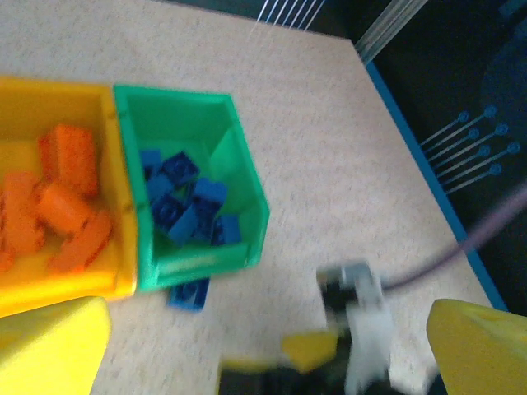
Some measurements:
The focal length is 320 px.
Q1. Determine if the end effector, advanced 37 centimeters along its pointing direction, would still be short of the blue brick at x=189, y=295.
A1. No

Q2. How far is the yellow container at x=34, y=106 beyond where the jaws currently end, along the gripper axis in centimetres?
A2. Approximately 20.3 centimeters

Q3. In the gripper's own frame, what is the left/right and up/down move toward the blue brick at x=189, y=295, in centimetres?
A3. 7.2 centimeters left / 14.1 centimeters down

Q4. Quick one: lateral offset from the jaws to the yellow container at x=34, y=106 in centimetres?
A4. 20.0 centimeters left

